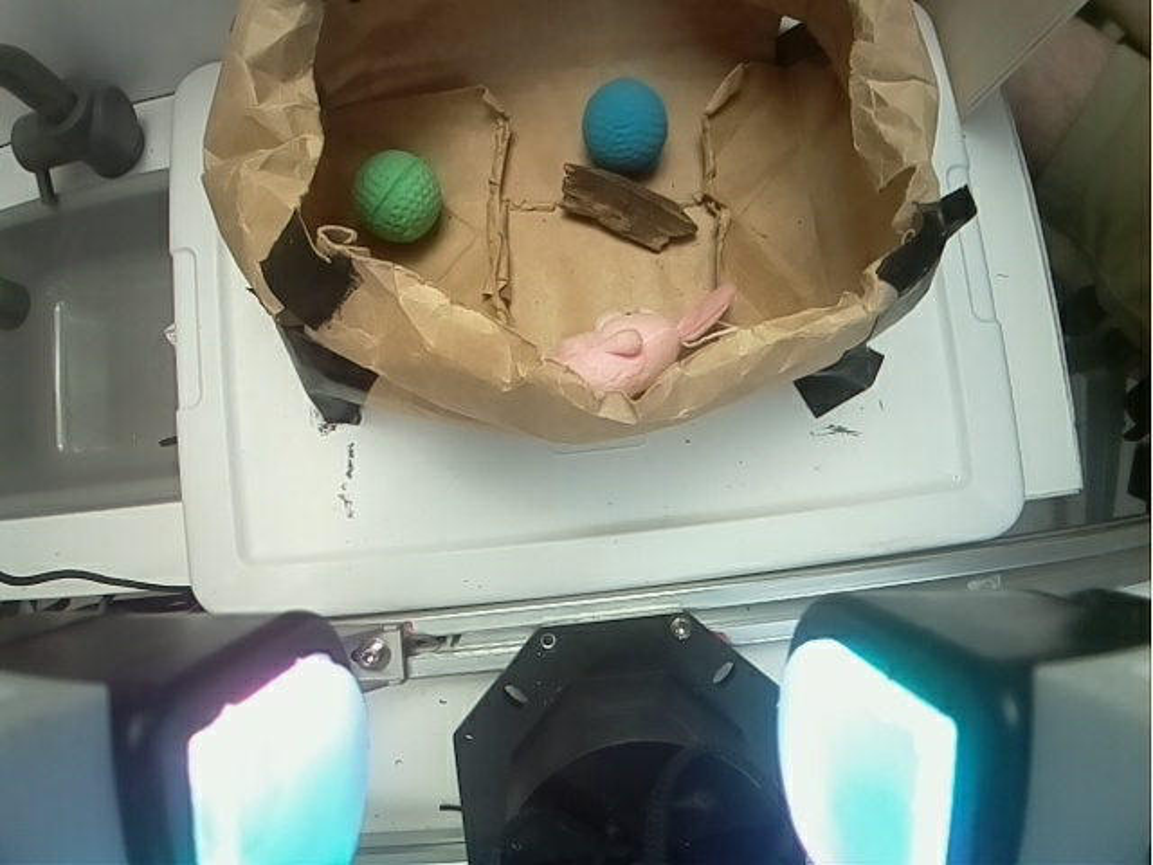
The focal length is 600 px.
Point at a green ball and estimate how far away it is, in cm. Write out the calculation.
Location: (397, 195)
Endpoints: (382, 151), (412, 242)
Apparent size = √((412 − 382)² + (242 − 151)²) = 96 px
Actual size ≈ 4.1 cm
Depth = focal length × actual size / apparent size = 600 × 4.1 / 96 = 25.6 cm
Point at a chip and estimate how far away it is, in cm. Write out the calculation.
Location: (627, 204)
Endpoints: (562, 178), (689, 238)
Apparent size = √((689 − 562)² + (238 − 178)²) = 140 px
Actual size ≈ 6.8 cm
Depth = focal length × actual size / apparent size = 600 × 6.8 / 140 = 29.1 cm
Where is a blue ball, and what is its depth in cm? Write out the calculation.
Location: (626, 125)
Endpoints: (625, 78), (625, 175)
Apparent size = 175 − 78 = 97 px
Actual size ≈ 4.3 cm
Depth = focal length × actual size / apparent size = 600 × 4.3 / 97 = 26.6 cm
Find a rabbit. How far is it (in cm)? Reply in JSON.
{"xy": [635, 345], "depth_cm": 24.9}
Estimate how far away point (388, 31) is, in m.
0.269
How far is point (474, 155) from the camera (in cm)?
29.4
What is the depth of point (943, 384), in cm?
28.3
